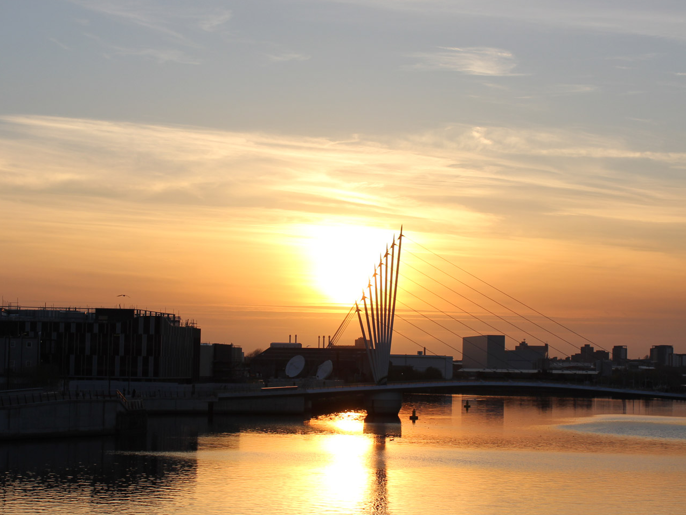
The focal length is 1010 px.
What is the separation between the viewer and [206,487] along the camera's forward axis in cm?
5245

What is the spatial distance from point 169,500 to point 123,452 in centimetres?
2320

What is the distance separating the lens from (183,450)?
73.4 m

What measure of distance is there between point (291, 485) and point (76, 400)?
30573 millimetres

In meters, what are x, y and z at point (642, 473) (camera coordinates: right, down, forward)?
(18.19, 13.09, 60.69)

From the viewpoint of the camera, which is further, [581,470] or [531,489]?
[581,470]

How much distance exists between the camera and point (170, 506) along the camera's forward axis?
149ft

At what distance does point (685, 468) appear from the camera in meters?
63.4

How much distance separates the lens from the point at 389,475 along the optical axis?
2328 inches

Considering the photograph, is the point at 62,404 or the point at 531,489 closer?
the point at 531,489

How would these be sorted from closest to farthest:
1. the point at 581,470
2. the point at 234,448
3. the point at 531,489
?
1. the point at 531,489
2. the point at 581,470
3. the point at 234,448

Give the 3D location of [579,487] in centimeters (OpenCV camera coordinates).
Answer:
(1256, 1225, 5326)

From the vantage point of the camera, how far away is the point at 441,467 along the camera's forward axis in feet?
208

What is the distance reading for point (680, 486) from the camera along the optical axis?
2141 inches

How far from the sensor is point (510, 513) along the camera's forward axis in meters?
44.5

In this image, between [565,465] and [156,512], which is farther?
[565,465]

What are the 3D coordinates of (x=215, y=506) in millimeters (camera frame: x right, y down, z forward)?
(-5758, 11288, 45710)

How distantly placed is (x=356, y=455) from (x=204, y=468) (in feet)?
46.8

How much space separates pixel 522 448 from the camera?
7899 centimetres

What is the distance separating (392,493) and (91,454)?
2419cm

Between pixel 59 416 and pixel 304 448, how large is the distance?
18695mm

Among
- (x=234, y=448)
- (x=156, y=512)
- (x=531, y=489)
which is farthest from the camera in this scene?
(x=234, y=448)

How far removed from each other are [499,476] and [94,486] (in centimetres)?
2262
